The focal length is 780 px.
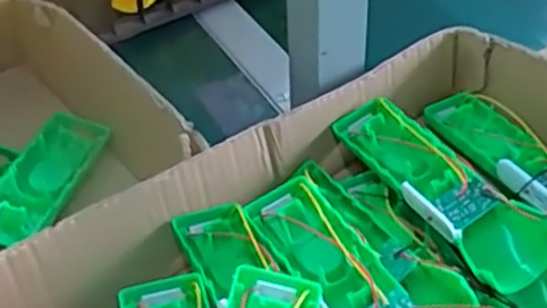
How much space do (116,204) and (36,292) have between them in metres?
0.061

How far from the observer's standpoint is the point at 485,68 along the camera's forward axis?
1.829 ft

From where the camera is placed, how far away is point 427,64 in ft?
1.832

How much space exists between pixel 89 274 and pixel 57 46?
0.211 metres

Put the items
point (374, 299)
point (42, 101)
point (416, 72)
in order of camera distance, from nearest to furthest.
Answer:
point (374, 299), point (416, 72), point (42, 101)

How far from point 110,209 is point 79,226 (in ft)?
0.060

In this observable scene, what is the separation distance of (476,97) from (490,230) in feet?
0.465

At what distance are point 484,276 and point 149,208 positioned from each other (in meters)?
0.190

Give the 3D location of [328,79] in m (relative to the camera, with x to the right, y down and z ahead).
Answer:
(0.038, -0.051, 0.534)

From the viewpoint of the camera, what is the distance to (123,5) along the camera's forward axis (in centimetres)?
70.6

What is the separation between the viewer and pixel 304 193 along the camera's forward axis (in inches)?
17.73

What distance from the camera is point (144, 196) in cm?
44.4

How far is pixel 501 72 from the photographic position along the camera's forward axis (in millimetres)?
550

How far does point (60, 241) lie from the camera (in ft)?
1.381

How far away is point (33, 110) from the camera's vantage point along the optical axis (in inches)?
24.32

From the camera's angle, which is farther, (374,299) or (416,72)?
(416,72)

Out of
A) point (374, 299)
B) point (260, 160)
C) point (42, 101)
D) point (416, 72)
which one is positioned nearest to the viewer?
point (374, 299)

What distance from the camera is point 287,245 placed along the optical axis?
43.1cm

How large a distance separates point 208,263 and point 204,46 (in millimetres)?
307

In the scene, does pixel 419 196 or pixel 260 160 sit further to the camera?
pixel 260 160

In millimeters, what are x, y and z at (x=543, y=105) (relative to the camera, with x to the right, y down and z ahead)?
(189, -34, 535)

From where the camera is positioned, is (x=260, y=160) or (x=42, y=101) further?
(x=42, y=101)

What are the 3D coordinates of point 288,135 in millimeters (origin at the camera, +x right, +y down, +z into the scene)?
(10, -12, 498)
